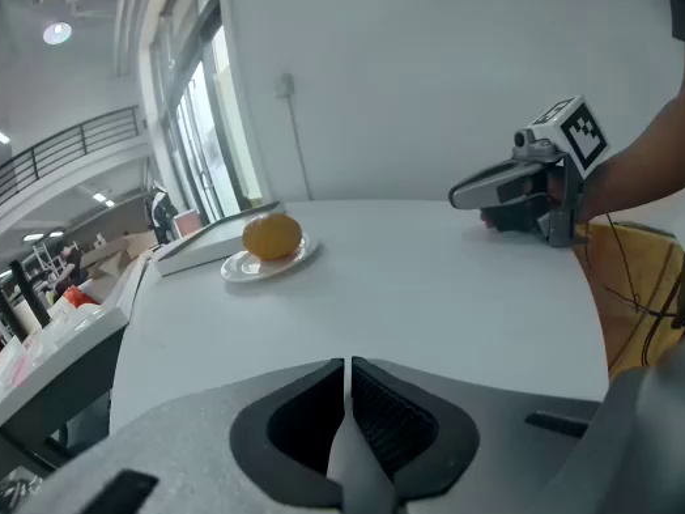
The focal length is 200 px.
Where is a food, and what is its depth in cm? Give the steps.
Pixel: (271, 237)
Endpoints: (243, 236), (301, 236)
Apparent size = 301 − 243 = 58 px
Real size ≈ 8.0 cm
Depth = focal length × real size ÷ apparent size = 200 × 8.0 ÷ 58 = 27.6 cm
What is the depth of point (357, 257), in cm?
24.2
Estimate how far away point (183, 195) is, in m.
3.210
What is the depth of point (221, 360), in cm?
13.1
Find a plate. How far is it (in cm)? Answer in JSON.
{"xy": [241, 267], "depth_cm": 27.4}
